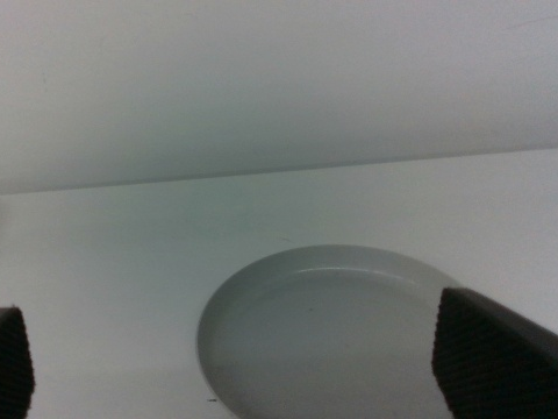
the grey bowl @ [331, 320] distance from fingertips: 26.9 centimeters
